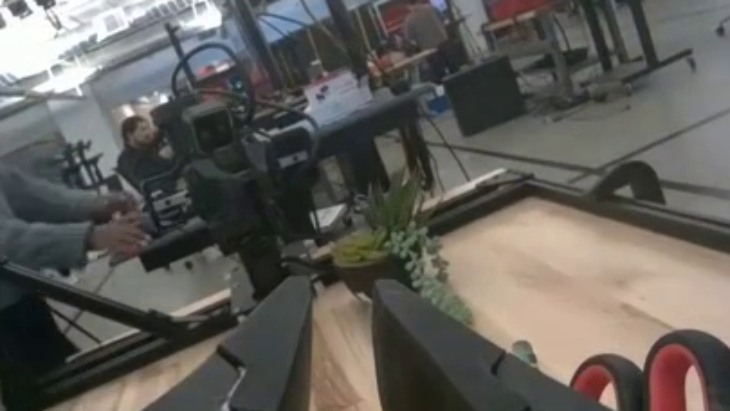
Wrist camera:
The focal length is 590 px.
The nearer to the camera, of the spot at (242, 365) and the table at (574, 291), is the spot at (242, 365).
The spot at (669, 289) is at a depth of 49.7 cm.
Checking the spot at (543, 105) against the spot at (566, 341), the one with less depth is the spot at (566, 341).
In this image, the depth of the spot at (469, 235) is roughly 76.6 cm.
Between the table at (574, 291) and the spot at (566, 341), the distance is 7.8 cm.
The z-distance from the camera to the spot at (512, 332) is 51.6 cm.
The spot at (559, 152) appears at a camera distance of 407.8 cm.
